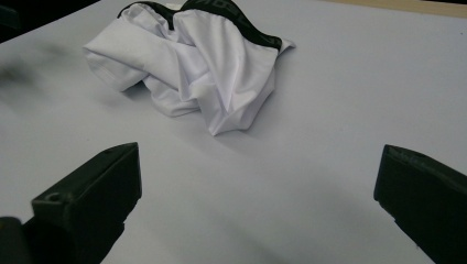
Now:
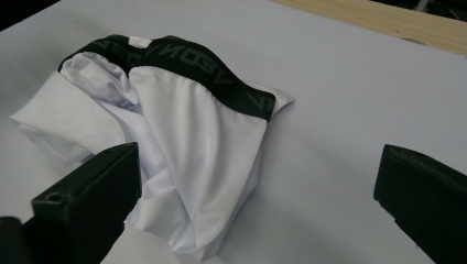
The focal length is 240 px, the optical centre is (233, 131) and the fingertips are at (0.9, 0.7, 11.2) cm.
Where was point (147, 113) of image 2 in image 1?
[192, 33]
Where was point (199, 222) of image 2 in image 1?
[236, 98]
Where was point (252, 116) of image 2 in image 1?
[266, 46]
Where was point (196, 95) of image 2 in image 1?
[226, 26]
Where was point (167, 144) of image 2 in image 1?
[208, 53]
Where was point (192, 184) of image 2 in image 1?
[227, 81]
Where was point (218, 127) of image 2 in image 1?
[243, 47]
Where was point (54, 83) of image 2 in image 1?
[116, 23]
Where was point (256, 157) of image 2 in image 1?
[272, 70]
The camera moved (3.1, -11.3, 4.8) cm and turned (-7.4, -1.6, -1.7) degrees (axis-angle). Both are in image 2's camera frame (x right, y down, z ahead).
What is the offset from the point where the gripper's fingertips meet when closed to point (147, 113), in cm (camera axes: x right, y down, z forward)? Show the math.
In image 1: (192, 33)
Lens distortion: small
Without the rotation = (192, 33) rotated by (7.4, 1.6, 1.7) degrees = (200, -6)
Disparity in y = -6 - 113 = -119 px
Pixels from centre = -6 - 131 = -137 px
Depth = (focal length * move down - pixels from centre * move ahead) / disparity = (240 * (-11.3) - (-137) * 4.8) / (-119) = (-2712 - (-657.6)) / (-119) = -2054.4 / (-119) = 17.3 cm
Right of the camera = (x - centre x) * depth / focal length = (147 - 233) * 17.3 / 240 = -6.2 cm
Down from the camera = (y - centre y) * depth / focal length = (113 - 131) * 17.3 / 240 = -1.3 cm
Offset = (right, down, depth) - fingertips = (-6.2, -1.3, 17.3) - (0.9, 0.7, 11.2) = (-7.1, -2.0, 6.1) cm
Would the fingertips close on that exact spot? no
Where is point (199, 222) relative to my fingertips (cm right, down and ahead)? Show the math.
In image 1: (236, 98)
Lens distortion: small
Without the rotation = (236, 98) rotated by (7.4, 1.6, 1.7) degrees = (244, 66)
Disparity in y = 66 - 222 = -156 px
Pixels from centre = 66 - 131 = -65 px
Depth = (focal length * move down - pixels from centre * move ahead) / disparity = (240 * (-11.3) - (-65) * 4.8) / (-156) = (-2712 - (-312)) / (-156) = -2400 / (-156) = 15.4 cm
Right of the camera = (x - centre x) * depth / focal length = (199 - 233) * 15.4 / 240 = -2.2 cm
Down from the camera = (y - centre y) * depth / focal length = (222 - 131) * 15.4 / 240 = 5.8 cm
Offset = (right, down, depth) - fingertips = (-2.2, 5.8, 15.4) - (0.9, 0.7, 11.2) = (-3.1, 5.1, 4.2) cm
Would the fingertips close on that exact spot? no
